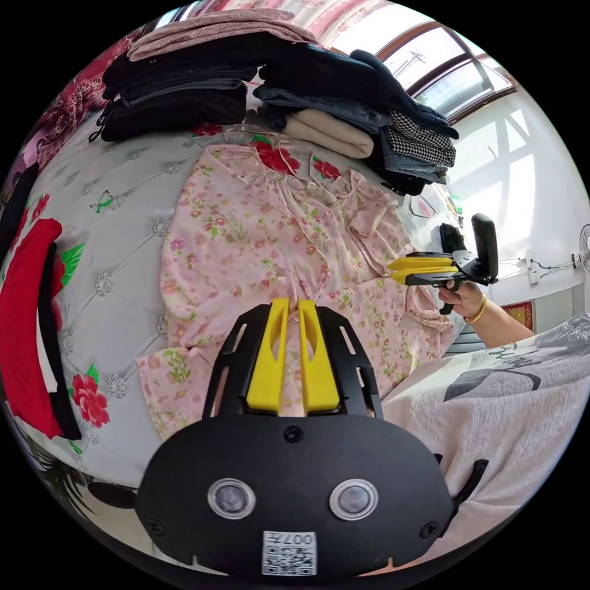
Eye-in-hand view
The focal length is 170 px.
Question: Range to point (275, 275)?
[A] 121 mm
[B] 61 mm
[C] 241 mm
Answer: C

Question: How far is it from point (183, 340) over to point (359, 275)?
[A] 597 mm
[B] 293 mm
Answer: B

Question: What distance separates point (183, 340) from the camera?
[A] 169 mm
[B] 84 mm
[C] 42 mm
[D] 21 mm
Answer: A

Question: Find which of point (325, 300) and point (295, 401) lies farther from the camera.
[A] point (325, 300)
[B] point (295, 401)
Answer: A

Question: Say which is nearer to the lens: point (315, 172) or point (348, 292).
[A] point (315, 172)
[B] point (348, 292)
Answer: B

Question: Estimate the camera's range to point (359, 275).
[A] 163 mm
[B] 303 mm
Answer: B

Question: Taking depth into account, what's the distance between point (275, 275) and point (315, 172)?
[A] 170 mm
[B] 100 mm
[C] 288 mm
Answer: C

